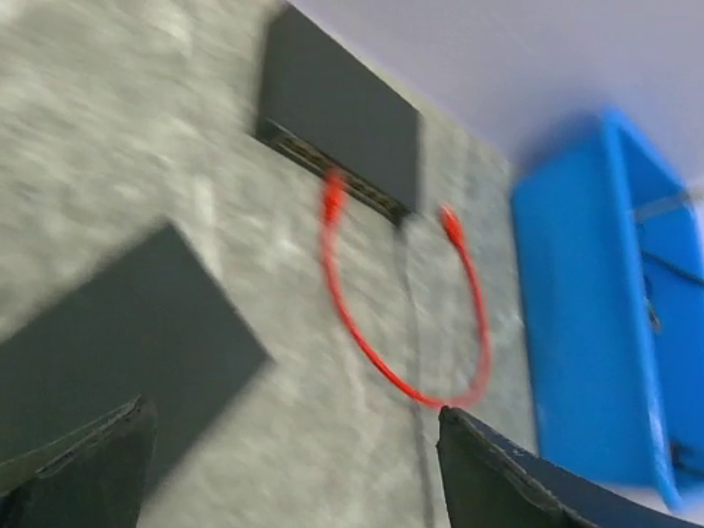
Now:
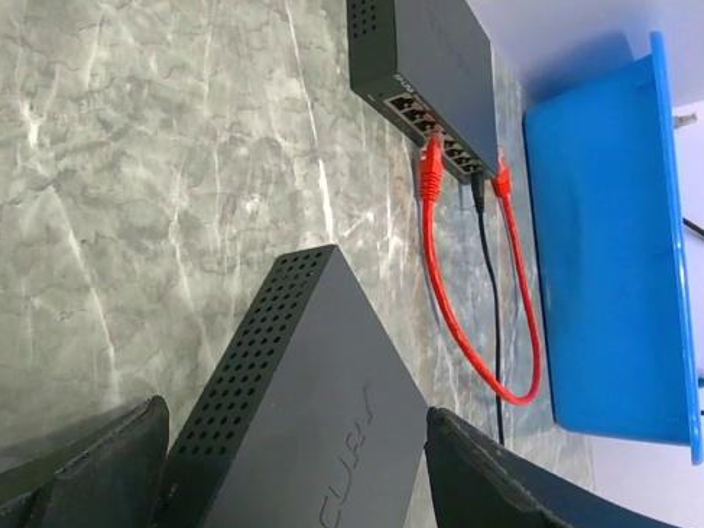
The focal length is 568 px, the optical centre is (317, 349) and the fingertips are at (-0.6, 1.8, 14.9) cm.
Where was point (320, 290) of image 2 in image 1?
[149, 246]
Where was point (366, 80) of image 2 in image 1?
[260, 130]
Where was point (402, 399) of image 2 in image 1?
[233, 343]
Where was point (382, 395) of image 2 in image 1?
[209, 336]
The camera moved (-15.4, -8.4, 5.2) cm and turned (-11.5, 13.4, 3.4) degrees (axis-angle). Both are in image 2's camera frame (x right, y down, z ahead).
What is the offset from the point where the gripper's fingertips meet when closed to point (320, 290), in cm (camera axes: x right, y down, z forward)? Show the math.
Same point in image 1: (149, 246)
Lens distortion: small
Corrected for the turn = (149, 246) rotated by (11.5, -13.4, -3.4) degrees = (-37, 119)
Disparity in x = -37 - 320 = -357 px
Pixels from centre = -37 - 317 = -354 px
Depth = (focal length · move right - pixels from centre · move ahead) / disparity = (568 · (-15.4) - (-354) · 5.2) / (-357) = (-8747.2 - (-1840.8)) / (-357) = -6906.4 / (-357) = 19.3 cm
Right of the camera = (x - centre x) · depth / focal length = (320 - 317) · 19.3 / 568 = 0.1 cm
Down from the camera = (y - centre y) · depth / focal length = (290 - 349) · 19.3 / 568 = -2.0 cm
From the fingertips = (right, down, depth) - fingertips = (0.1, -2.0, 19.3) - (-0.6, 1.8, 14.9) = (0.7, -3.8, 4.4) cm
Between the fingers? no
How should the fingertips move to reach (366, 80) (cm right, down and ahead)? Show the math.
Same point in image 1: (260, 130)
Lens distortion: small
Corrected for the turn = (260, 130) rotated by (11.5, -13.4, -3.4) degrees = (86, -24)
Disparity in x = 86 - 366 = -280 px
Pixels from centre = 86 - 317 = -231 px
Depth = (focal length · move right - pixels from centre · move ahead) / disparity = (568 · (-15.4) - (-231) · 5.2) / (-280) = (-8747.2 - (-1201.2)) / (-280) = -7546 / (-280) = 26.9 cm
Right of the camera = (x - centre x) · depth / focal length = (366 - 317) · 26.9 / 568 = 2.3 cm
Down from the camera = (y - centre y) · depth / focal length = (80 - 349) · 26.9 / 568 = -12.7 cm
From the fingertips = (right, down, depth) - fingertips = (2.3, -12.7, 26.9) - (-0.6, 1.8, 14.9) = (2.9, -14.5, 12.0) cm
Between the fingers? no
